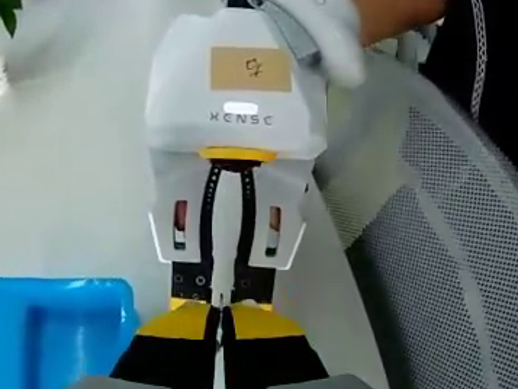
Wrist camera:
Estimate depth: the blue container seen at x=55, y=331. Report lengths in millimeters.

209 millimeters

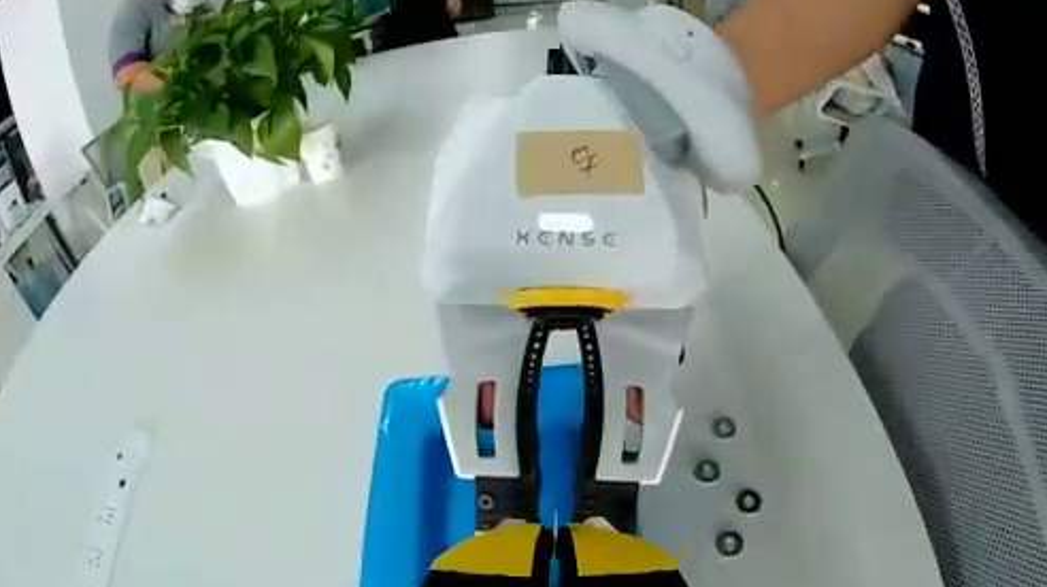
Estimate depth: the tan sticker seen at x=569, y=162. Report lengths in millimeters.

84 millimeters

